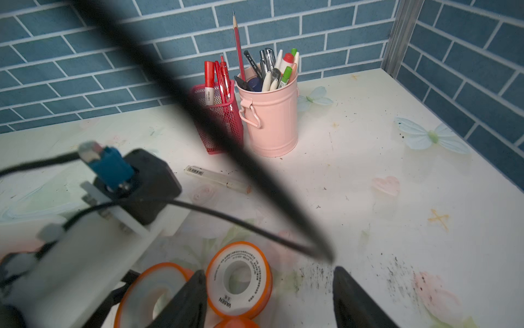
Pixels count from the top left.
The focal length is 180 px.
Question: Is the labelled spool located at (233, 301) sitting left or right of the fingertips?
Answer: Left.

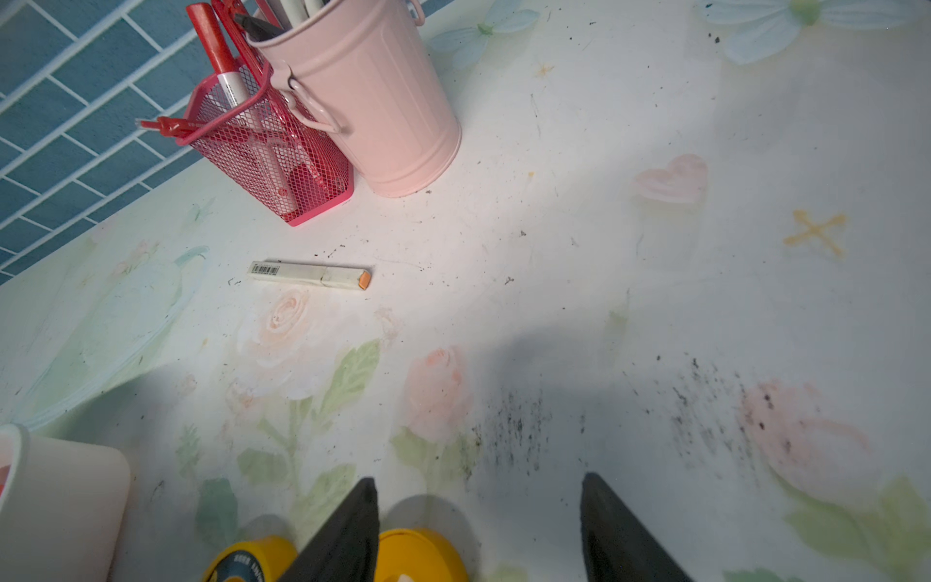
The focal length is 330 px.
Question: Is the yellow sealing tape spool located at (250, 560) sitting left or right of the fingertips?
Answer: Left.

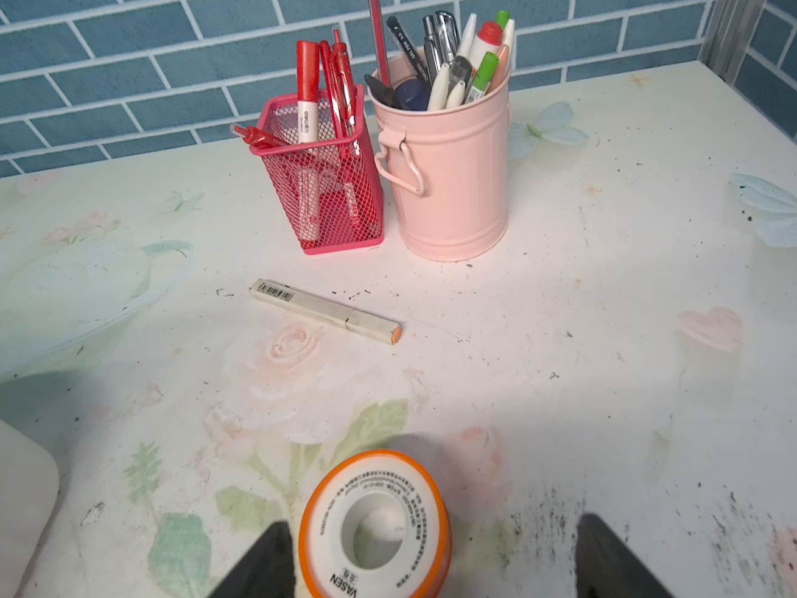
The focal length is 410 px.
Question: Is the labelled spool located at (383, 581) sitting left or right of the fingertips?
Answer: Left.

